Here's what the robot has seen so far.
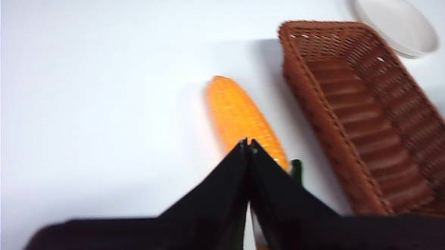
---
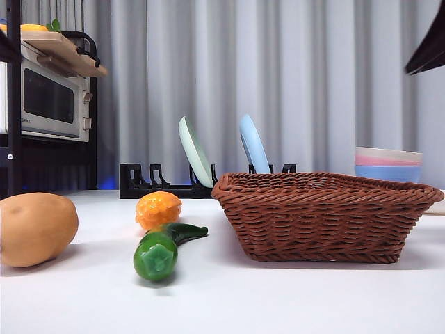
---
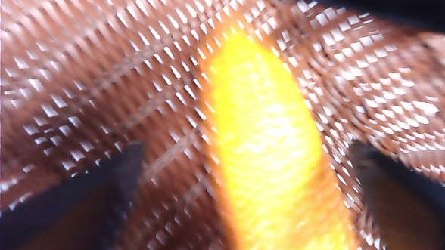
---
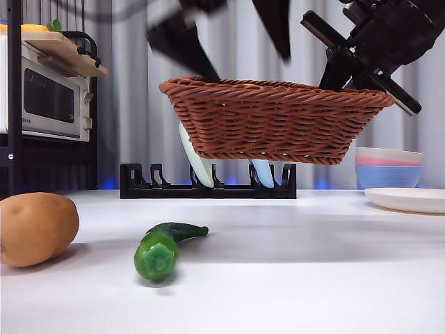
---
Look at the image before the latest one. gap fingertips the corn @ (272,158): 0.034 m.
